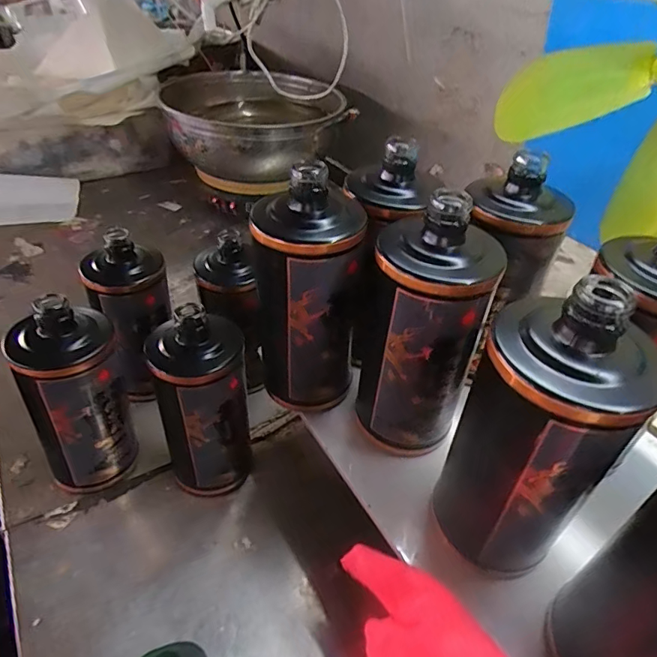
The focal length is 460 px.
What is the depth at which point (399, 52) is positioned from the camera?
28.92 inches

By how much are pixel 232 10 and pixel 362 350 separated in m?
0.71

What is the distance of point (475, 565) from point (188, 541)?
256mm

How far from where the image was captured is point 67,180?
931mm

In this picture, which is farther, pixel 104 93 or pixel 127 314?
pixel 104 93

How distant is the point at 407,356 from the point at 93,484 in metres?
0.34

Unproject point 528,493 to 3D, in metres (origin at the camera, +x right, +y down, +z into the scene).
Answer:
(0.102, 0.084, 0.232)

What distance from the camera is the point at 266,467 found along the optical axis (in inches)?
19.04

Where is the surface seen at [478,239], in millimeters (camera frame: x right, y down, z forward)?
(91, -54, 275)

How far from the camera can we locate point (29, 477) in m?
0.45

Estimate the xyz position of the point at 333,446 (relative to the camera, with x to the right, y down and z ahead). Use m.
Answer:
(0.004, 0.096, 0.370)

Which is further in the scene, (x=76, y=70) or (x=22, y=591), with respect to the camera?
(x=76, y=70)

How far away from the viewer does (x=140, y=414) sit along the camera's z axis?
1.761 ft

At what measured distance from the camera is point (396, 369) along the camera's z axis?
0.31 m

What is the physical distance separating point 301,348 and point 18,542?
1.051 ft

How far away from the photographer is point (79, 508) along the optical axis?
43.5cm

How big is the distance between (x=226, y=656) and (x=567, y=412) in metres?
0.32

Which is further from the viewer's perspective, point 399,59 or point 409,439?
point 399,59

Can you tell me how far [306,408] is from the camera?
39.0 cm

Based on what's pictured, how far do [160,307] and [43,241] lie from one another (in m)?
0.47

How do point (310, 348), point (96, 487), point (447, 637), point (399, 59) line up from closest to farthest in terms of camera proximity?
point (447, 637)
point (310, 348)
point (96, 487)
point (399, 59)

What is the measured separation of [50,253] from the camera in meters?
0.77

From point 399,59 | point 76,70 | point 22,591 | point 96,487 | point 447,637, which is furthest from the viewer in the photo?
point 76,70
